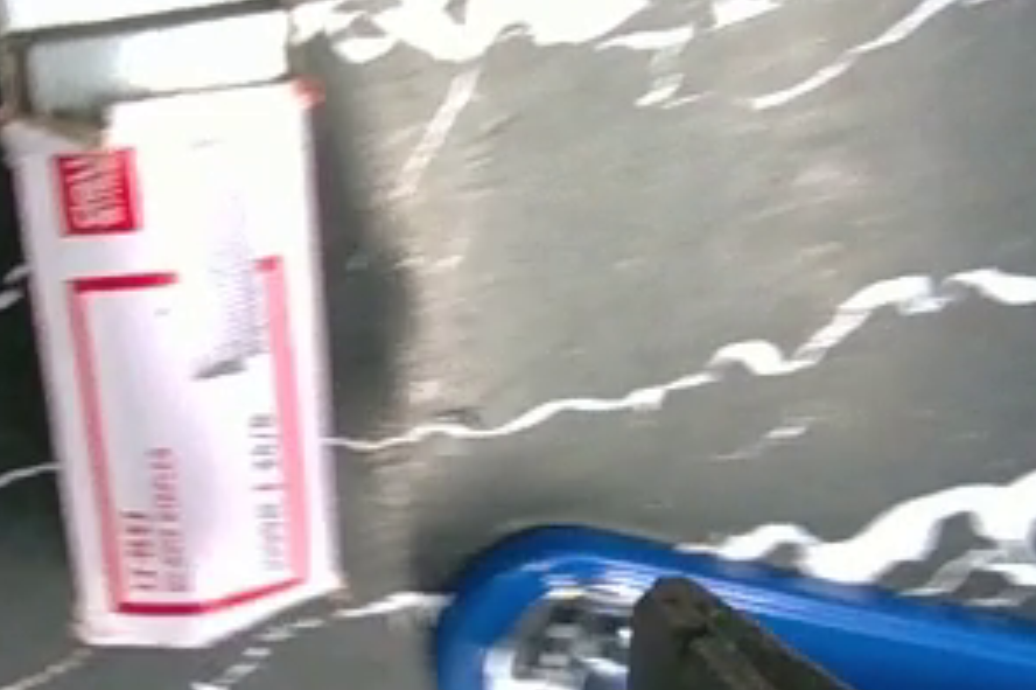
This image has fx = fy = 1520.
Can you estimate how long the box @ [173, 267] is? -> Roughly 0.066 meters.
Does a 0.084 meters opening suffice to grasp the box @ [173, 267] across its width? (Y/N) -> Y
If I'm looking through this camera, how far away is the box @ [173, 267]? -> About 0.179 meters.
